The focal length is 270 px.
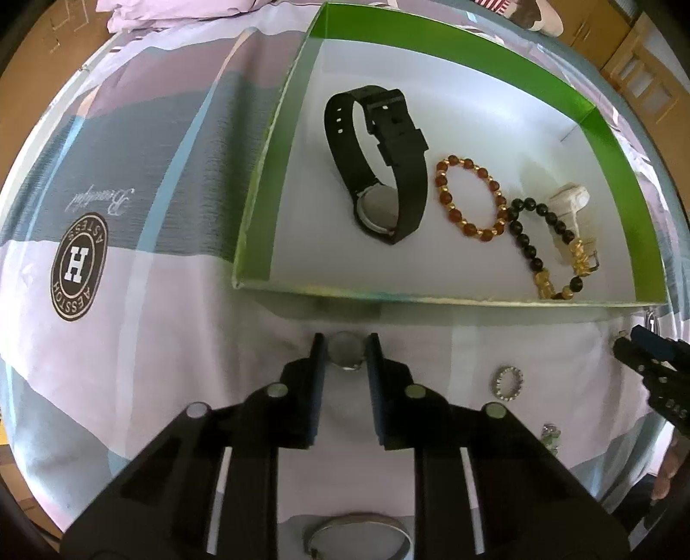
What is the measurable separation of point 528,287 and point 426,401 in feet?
0.405

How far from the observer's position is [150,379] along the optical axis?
0.109 metres

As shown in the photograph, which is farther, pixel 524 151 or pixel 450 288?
pixel 524 151

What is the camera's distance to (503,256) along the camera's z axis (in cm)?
14.8

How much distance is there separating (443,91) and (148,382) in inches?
11.97

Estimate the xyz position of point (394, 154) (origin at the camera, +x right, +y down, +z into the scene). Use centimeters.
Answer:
(1.9, -4.7, 9.5)

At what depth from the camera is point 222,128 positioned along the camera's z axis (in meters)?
0.147

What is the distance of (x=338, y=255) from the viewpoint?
0.137 meters

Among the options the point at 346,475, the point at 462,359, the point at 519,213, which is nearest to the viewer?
the point at 346,475

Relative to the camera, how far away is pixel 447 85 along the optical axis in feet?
0.569

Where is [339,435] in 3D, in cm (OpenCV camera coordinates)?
(-0.3, 8.0, 11.4)

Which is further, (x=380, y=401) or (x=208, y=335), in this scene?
(x=208, y=335)

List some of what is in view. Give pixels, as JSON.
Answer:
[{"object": "green box", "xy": [431, 297]}, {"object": "small round ring", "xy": [345, 354]}]

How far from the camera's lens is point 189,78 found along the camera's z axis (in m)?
0.172

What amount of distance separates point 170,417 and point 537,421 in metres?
0.224

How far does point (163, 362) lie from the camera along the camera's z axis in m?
0.113

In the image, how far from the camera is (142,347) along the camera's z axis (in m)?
0.113
